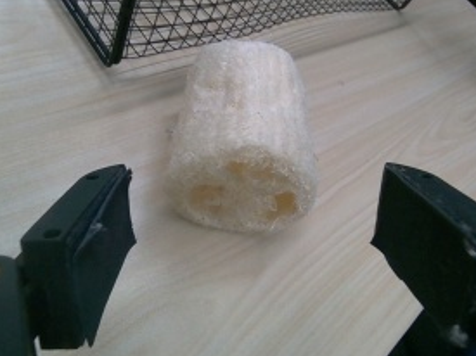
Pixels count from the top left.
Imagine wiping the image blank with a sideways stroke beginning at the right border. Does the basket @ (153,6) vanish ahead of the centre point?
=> no
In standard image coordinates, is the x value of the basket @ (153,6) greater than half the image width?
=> no
